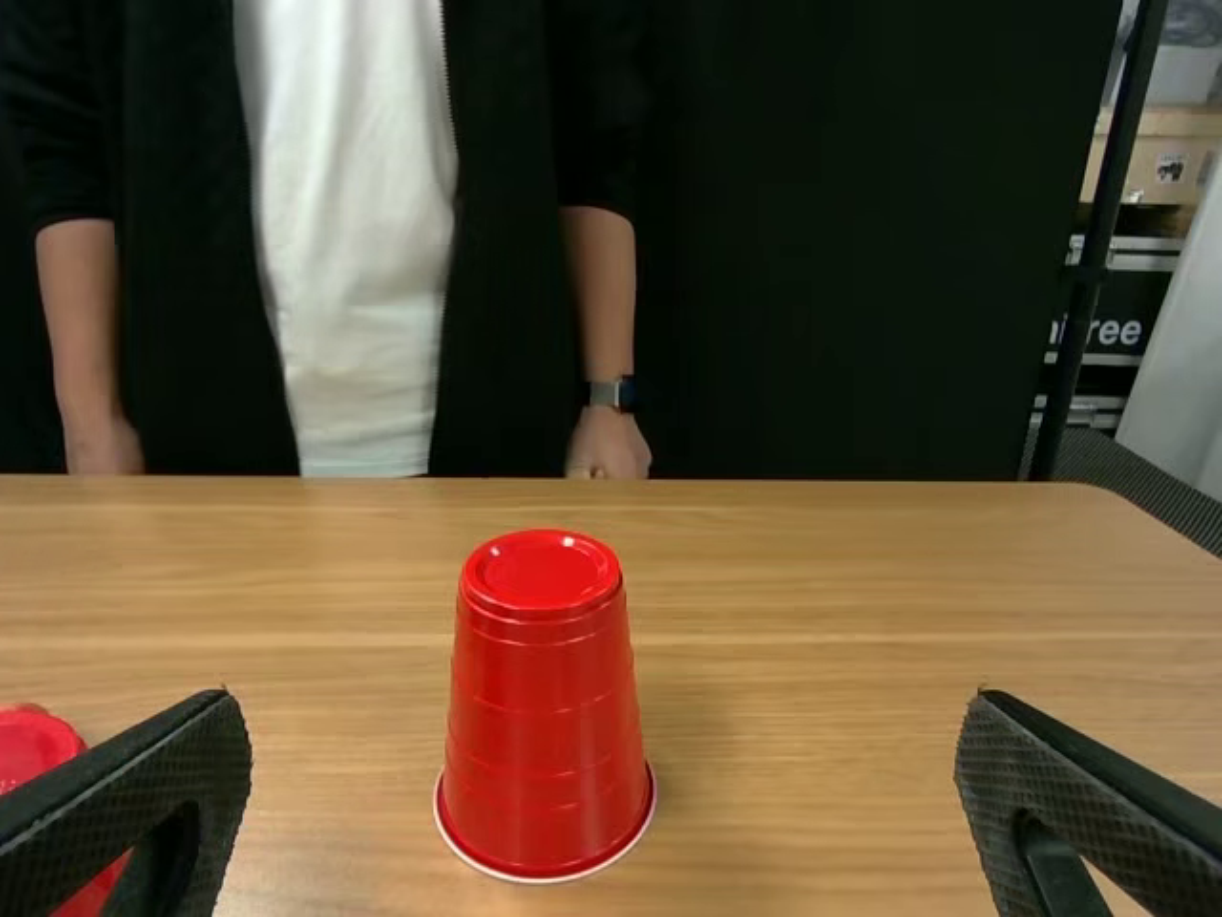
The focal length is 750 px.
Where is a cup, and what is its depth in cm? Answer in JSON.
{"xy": [545, 797], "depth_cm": 28.3}
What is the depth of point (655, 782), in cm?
33.4
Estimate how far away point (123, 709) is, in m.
0.373
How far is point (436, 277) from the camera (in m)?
0.632
